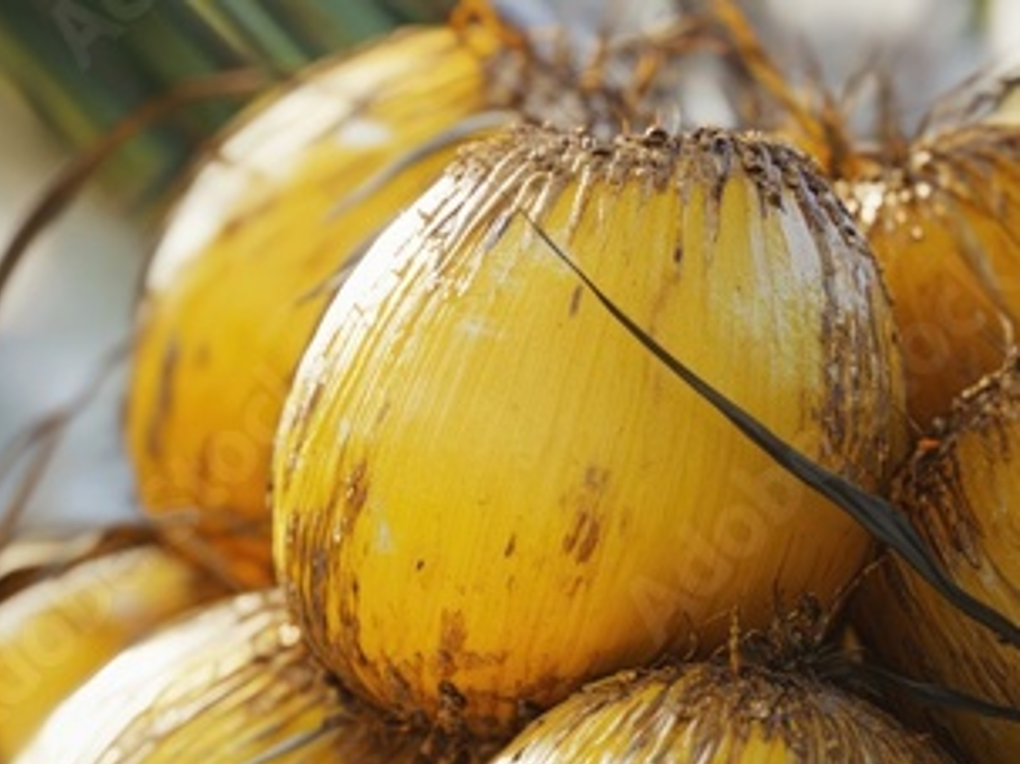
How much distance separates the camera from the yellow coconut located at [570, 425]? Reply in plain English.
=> Maybe 102.6 centimeters.
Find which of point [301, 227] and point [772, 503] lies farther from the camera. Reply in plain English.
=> point [301, 227]
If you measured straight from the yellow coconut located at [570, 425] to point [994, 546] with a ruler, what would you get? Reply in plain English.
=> Around 12.4 centimeters, point to point.
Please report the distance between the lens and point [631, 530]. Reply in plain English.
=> Around 102.5 centimeters.
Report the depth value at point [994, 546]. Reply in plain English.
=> Maybe 103.6 centimeters.
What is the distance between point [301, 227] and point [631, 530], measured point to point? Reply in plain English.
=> 29.2 centimeters or so.
